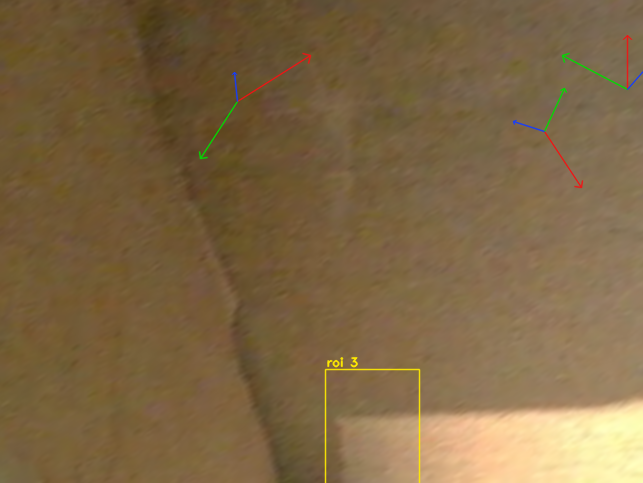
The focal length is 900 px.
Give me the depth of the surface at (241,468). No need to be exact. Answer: about 94 mm
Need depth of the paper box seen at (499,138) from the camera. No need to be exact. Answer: about 78 mm
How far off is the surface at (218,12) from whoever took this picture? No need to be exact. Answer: about 69 mm
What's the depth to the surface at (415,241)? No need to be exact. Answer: about 87 mm
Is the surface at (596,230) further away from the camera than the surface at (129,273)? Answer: yes
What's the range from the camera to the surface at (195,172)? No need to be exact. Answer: about 80 mm
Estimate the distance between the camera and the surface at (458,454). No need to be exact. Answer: about 117 mm
